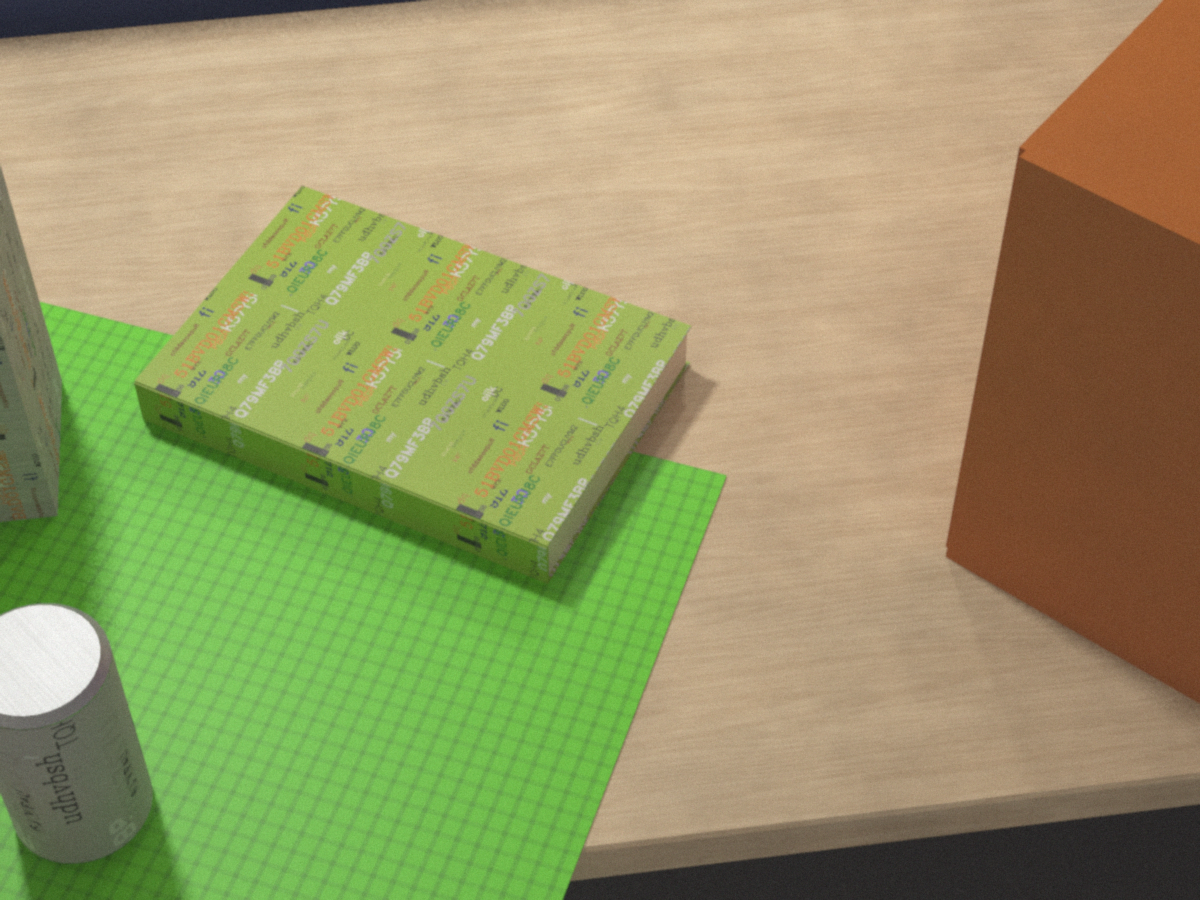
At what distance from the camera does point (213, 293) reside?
48.58 inches

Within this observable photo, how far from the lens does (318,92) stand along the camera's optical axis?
4.559 feet

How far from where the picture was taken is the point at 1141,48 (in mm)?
986

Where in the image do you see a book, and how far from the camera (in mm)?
[419, 379], 1192 mm

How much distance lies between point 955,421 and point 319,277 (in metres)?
0.36

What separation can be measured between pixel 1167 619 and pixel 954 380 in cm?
21.6

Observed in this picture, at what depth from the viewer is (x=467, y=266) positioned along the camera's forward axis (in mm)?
1246

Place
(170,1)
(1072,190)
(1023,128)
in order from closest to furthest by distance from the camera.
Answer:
(1072,190)
(1023,128)
(170,1)

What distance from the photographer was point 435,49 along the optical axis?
141.5 centimetres

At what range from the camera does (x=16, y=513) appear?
116.6cm

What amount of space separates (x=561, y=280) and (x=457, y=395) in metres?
0.10

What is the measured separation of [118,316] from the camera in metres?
1.27

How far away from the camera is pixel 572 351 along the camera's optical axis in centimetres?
120.4

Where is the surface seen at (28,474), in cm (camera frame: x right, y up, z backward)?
(-29.3, -1.3, -114.4)

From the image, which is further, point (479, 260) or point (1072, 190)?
point (479, 260)

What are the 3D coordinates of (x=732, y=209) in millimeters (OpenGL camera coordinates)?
(78, 142, -1320)

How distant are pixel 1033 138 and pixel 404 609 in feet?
1.31

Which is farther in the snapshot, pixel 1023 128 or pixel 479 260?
pixel 1023 128
